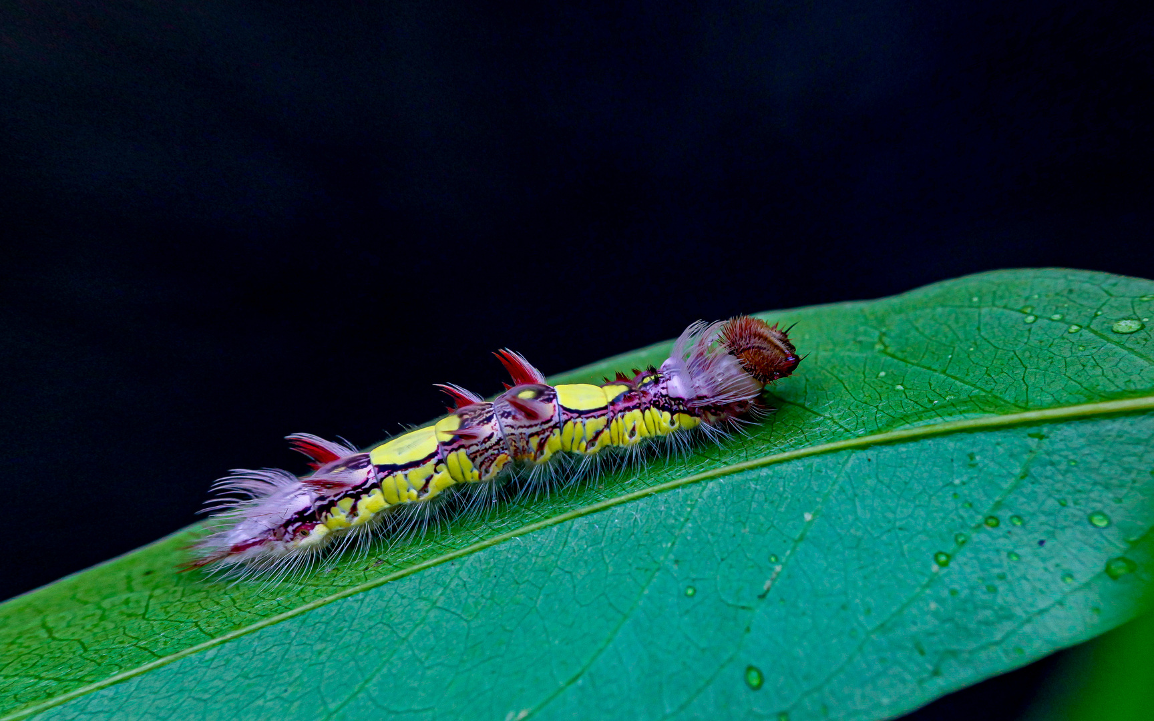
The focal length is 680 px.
The camera is separated from the caterpillar @ (x=487, y=445) by 6 centimeters.
The surface at (x=738, y=346) has a depth from the camera of 6 centimeters.
Looking through the camera, the surface at (x=387, y=513) is about 6 centimeters away.
The surface at (x=244, y=553) sits 6 centimeters from the camera.
The real-world distance between the surface at (x=387, y=513) and the caterpillar @ (x=487, y=445) is approximately 1 centimeter.
The depth of the surface at (x=602, y=594) is 4 centimeters.
